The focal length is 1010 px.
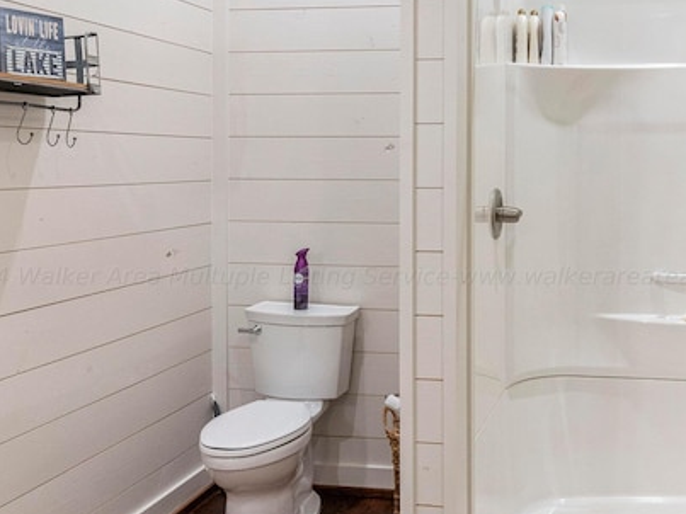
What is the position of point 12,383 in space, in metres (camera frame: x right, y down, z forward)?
(-0.84, 0.32, 2.57)

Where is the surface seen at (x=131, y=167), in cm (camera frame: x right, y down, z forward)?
(-65, -28, 315)

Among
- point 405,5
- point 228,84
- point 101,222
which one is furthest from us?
point 228,84

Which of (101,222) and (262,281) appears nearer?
(101,222)

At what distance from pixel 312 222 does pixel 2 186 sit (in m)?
1.37

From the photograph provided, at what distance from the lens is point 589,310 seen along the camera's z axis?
3.38 metres

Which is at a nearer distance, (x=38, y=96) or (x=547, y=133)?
(x=38, y=96)

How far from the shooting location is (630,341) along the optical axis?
3.32 meters

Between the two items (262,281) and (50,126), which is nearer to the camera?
(50,126)

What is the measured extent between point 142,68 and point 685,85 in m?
1.75

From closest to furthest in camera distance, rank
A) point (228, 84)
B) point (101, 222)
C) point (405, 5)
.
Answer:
point (405, 5) < point (101, 222) < point (228, 84)

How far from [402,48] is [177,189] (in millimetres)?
1296

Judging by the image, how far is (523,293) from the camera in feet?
10.6

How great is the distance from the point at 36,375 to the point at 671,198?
2069 millimetres

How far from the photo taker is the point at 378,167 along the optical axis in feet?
11.8

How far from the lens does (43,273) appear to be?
271 centimetres

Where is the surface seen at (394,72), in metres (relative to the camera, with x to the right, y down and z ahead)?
(0.18, -0.65, 3.58)

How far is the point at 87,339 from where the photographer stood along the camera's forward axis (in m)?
2.91

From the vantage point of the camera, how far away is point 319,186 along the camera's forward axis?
3668 millimetres

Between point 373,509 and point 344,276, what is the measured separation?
84 centimetres

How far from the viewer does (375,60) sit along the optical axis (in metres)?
3.59

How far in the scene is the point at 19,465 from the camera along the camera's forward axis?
2.60 metres

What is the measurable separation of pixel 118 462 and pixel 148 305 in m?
0.51
